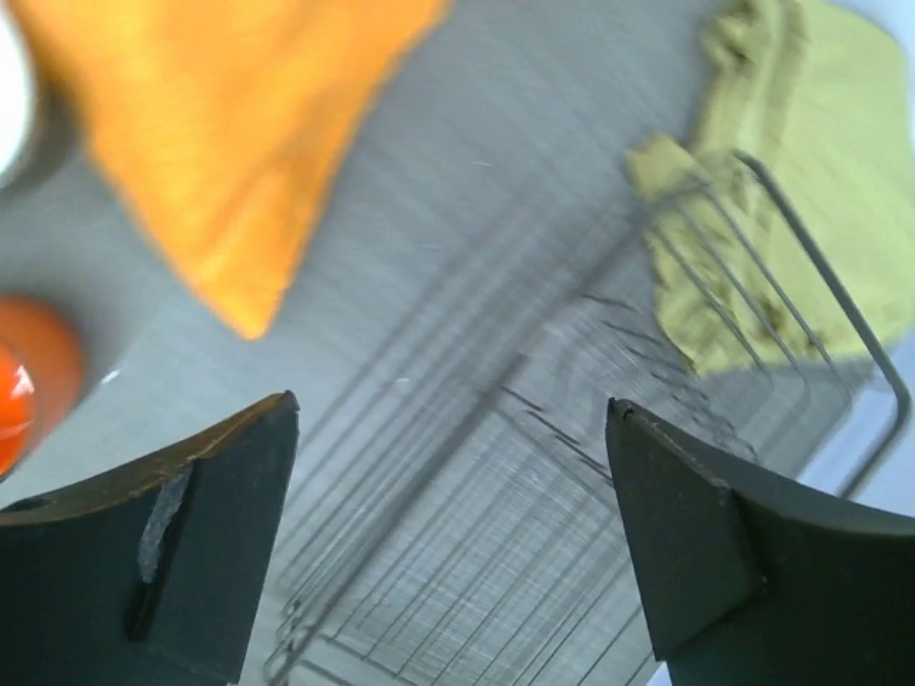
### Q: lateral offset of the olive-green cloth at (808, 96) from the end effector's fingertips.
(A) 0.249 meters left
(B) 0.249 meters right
(B) 0.249 meters right

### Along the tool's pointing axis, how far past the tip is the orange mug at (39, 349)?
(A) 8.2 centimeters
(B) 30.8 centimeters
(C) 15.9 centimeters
(A) 8.2 centimeters

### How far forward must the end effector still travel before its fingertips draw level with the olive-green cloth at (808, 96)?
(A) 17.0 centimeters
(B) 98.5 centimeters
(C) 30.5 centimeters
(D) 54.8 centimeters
(C) 30.5 centimeters

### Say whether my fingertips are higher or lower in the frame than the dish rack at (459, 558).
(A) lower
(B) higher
(B) higher

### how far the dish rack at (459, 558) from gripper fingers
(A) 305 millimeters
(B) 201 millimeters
(A) 305 millimeters

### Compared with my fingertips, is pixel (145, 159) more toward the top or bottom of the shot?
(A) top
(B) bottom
(A) top

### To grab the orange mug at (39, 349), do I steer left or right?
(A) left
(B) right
(A) left

